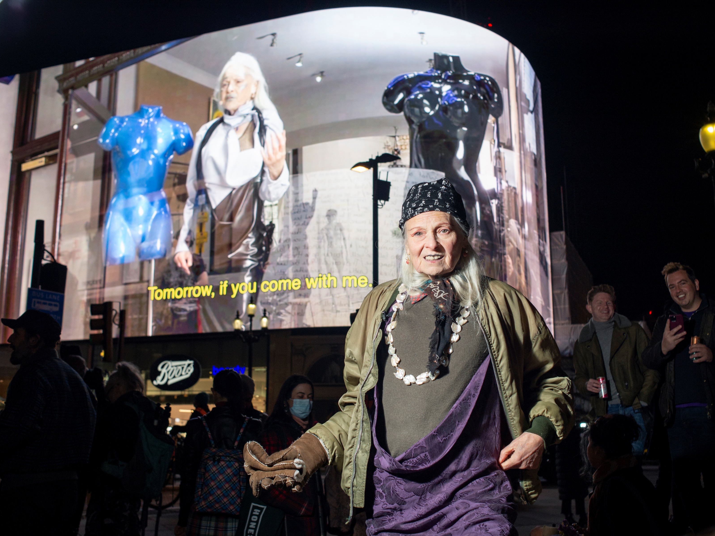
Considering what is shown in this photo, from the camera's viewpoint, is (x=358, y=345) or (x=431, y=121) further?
(x=431, y=121)

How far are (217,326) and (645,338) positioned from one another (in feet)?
65.7

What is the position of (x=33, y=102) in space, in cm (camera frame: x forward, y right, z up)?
(3103, -1562, 797)

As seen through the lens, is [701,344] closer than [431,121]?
Yes

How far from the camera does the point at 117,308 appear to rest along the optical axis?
26374mm

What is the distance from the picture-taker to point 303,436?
2.49 meters

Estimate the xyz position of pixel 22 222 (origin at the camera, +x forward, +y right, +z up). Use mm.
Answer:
(29781, -15517, 2126)

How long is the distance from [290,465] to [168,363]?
1957 cm

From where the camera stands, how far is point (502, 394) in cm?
246

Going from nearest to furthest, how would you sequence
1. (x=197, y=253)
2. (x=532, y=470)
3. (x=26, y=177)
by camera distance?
(x=532, y=470), (x=197, y=253), (x=26, y=177)

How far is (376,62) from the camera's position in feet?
85.0

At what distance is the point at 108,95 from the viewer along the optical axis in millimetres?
28038

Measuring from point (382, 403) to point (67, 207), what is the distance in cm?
2871

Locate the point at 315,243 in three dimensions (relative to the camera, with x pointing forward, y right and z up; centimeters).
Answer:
(2403, -158, 90)

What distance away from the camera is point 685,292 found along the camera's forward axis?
5095mm

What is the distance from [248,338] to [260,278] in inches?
95.5

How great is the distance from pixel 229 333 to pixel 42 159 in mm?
12741

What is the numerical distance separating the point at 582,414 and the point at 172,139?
2139 centimetres

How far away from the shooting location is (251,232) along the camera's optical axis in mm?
24250

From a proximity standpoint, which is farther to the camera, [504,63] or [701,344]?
[504,63]

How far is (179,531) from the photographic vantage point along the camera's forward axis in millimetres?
4962

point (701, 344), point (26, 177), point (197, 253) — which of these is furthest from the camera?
point (26, 177)

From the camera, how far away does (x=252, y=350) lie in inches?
1039
